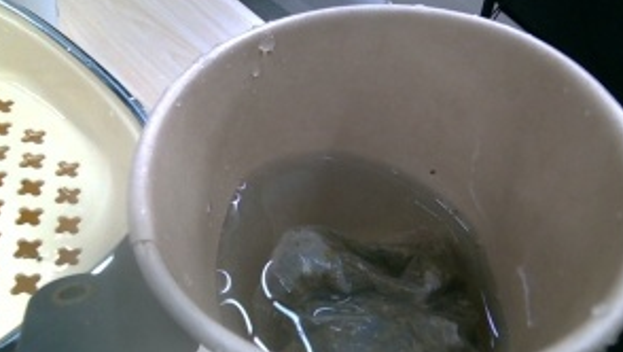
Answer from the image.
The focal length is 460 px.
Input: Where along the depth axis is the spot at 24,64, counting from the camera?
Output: Estimated at 16.5 centimetres.
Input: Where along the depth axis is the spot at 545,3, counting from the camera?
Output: Estimated at 73.7 centimetres.
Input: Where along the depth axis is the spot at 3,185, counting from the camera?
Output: Estimated at 14.6 centimetres.
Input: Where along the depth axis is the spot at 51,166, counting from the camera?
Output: Estimated at 15.4 centimetres.
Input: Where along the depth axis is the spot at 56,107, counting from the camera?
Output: Estimated at 16.6 centimetres.
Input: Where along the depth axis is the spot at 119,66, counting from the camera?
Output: Estimated at 34.9 centimetres.
